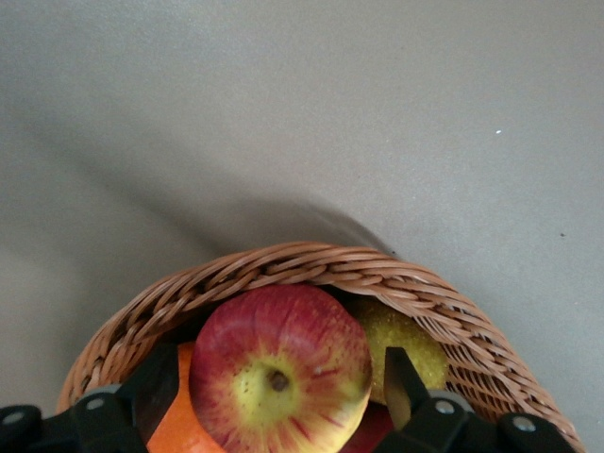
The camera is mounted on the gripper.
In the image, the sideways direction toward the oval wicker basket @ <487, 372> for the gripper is right.
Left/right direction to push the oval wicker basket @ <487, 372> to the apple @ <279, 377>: left.
